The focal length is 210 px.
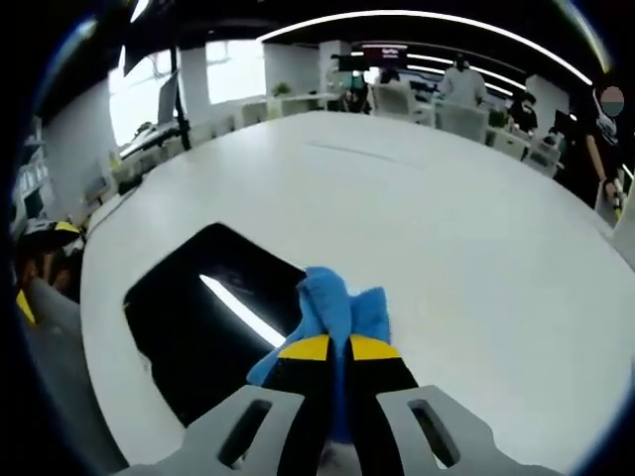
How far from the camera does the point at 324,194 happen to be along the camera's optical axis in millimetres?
277

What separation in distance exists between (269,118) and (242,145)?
3664 mm

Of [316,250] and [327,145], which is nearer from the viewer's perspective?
[316,250]

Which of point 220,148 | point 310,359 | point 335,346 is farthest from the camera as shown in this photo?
point 220,148

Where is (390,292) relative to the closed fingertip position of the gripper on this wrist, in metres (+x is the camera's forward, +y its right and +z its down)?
(0.034, 0.039, -0.016)

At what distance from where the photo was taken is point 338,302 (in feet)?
0.390

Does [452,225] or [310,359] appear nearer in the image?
[310,359]

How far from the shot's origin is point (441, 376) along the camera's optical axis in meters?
0.106

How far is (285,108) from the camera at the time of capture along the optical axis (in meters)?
3.189

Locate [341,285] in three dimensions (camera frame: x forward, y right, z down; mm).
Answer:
(128, 8, 26)

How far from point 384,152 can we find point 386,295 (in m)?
0.366

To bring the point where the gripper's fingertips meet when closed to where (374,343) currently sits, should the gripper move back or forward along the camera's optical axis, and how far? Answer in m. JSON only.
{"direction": "back", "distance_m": 0.032}

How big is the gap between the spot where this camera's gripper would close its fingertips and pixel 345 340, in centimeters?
2.4

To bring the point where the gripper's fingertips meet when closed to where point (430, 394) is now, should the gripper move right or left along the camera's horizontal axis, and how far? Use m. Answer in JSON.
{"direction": "right", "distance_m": 0.023}

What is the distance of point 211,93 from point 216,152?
4.670 m

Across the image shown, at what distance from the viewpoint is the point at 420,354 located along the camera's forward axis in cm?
12.1

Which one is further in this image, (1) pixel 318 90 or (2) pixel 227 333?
(1) pixel 318 90

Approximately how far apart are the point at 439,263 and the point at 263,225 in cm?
19.0

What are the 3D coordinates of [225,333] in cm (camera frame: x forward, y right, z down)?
(12.9, -7.4, 6.5)

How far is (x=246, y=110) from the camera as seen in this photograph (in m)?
3.448

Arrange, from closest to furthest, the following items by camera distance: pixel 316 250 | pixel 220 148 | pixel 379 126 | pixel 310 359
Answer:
pixel 310 359
pixel 316 250
pixel 220 148
pixel 379 126

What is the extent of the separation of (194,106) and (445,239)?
508.0cm

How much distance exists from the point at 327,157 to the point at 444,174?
231 millimetres

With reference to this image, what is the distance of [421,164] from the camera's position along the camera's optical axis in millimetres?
376

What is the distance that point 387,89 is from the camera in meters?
1.561

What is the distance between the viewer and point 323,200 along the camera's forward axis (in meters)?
0.265

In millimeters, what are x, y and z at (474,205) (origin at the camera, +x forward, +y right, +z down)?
(263, 226, -58)
